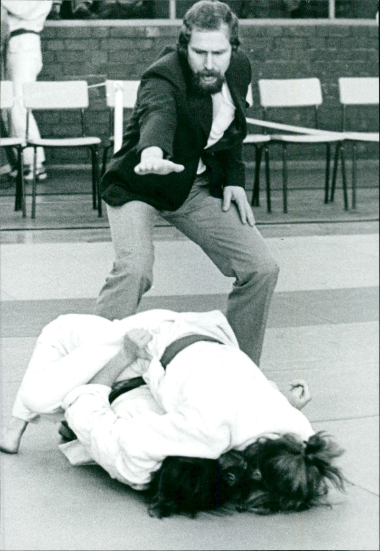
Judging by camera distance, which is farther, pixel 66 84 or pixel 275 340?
pixel 66 84

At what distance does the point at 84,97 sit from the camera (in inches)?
381

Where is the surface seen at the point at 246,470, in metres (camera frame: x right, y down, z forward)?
(0.17, 0.60, 3.18)

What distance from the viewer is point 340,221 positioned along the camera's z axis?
30.6 ft

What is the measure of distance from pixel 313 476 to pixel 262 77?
34.0ft

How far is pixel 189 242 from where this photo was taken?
27.5ft

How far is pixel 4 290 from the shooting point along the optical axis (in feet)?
22.1

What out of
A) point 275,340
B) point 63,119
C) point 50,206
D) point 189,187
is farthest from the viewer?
point 63,119

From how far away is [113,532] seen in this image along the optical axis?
3176 mm

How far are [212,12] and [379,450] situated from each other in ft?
6.08

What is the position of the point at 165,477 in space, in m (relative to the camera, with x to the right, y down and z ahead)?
(-0.08, 0.62, 3.18)

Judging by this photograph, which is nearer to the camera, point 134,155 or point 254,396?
point 254,396

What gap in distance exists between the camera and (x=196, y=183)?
4.52 meters

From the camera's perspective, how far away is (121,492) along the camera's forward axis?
3490 millimetres

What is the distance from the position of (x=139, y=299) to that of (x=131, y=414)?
36.2 inches

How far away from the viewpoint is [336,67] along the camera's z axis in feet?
44.0

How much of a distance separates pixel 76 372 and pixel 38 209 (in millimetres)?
6655

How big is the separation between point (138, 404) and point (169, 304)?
276cm

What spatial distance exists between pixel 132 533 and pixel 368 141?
903 cm

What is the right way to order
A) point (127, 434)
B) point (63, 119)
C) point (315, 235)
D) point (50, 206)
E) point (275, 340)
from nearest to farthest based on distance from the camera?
1. point (127, 434)
2. point (275, 340)
3. point (315, 235)
4. point (50, 206)
5. point (63, 119)

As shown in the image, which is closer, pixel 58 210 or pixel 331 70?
pixel 58 210

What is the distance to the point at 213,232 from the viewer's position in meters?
4.43

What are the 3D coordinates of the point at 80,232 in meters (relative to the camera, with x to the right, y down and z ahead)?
(-0.95, -0.38, 9.02)
